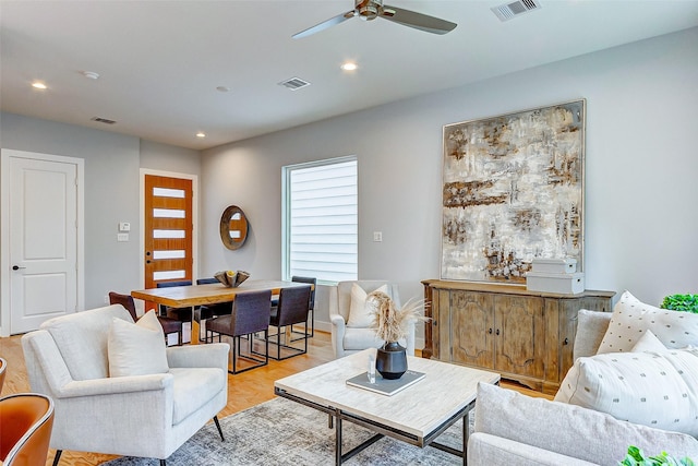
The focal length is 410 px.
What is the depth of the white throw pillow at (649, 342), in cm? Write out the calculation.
Opposite edges: (632, 349), (667, 348)
True size ~ 14.2 cm
Apparent size = sqrt((667 - 632)**2 + (349 - 348)**2) = 35 px
Depth = focal length * true size / apparent size = 410 * 14.2 / 35 = 166.3 cm
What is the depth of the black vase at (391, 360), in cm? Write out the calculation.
Opposite edges: (391, 341), (391, 379)
True size ~ 21.0 cm
Apparent size = 379 - 341 = 38 px
Depth = focal length * true size / apparent size = 410 * 21.0 / 38 = 226.6 cm
